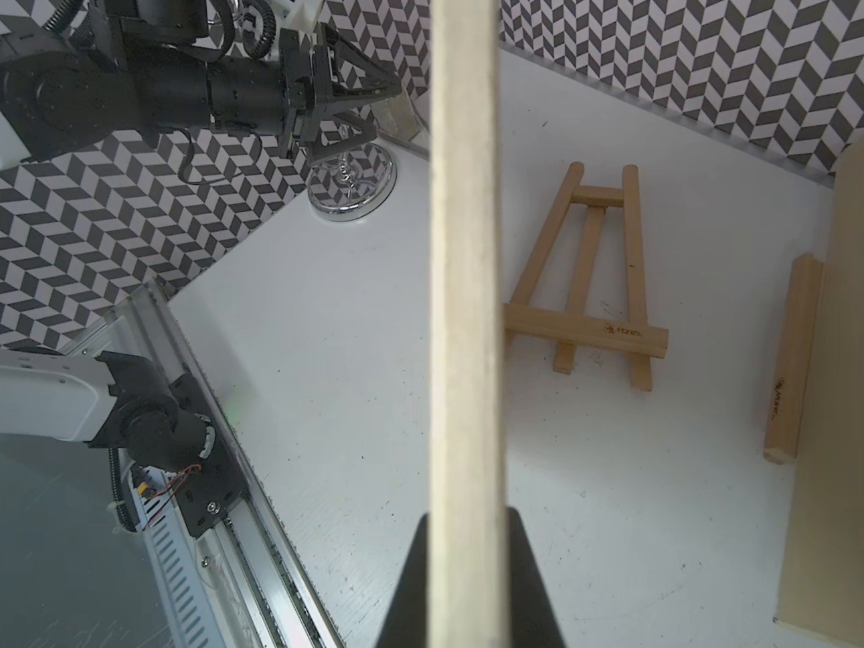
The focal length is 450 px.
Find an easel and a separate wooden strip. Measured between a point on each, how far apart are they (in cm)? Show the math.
Easel: pixel (571, 328), depth ≈ 47.2 cm
Separate wooden strip: pixel (808, 270), depth ≈ 46.2 cm
Offset in the image plane ≈ 24.6 cm
Depth offset = 47.2 - 46.2 = 1.0 cm
Distance = √(offset in the image plane² + depth offset²) = √(24.6² + 1.0²) = 24.6 cm
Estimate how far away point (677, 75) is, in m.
0.60
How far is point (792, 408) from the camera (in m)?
0.41
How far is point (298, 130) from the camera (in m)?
0.38
